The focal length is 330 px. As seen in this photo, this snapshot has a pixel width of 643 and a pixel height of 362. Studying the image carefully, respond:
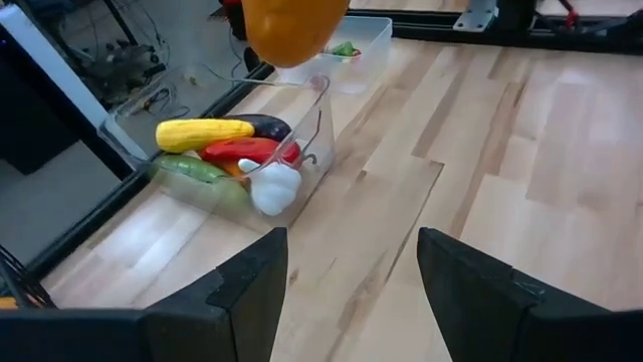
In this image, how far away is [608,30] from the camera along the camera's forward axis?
445 mm

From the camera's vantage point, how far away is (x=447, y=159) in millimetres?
387

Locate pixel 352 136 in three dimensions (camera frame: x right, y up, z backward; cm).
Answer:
(3.8, 6.6, -44.8)

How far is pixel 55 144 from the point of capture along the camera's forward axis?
2306 mm

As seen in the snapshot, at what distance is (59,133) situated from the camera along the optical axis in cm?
230.5

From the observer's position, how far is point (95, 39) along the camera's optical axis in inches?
125.45

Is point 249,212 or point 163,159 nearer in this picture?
point 249,212

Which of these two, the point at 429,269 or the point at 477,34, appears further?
the point at 477,34

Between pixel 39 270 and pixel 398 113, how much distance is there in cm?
49.3

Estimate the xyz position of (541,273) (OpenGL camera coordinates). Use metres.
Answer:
(0.188, -0.077, -0.280)

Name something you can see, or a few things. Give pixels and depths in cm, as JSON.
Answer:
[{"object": "yellow pepper", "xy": [202, 133], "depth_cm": 40.4}]

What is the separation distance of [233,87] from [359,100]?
8.87 inches

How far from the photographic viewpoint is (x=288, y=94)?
554 millimetres

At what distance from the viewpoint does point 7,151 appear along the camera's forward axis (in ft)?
6.89

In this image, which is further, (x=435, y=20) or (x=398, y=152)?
(x=435, y=20)

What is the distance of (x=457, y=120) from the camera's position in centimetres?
42.8

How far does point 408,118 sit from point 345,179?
13.6 cm

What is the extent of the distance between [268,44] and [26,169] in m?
2.86
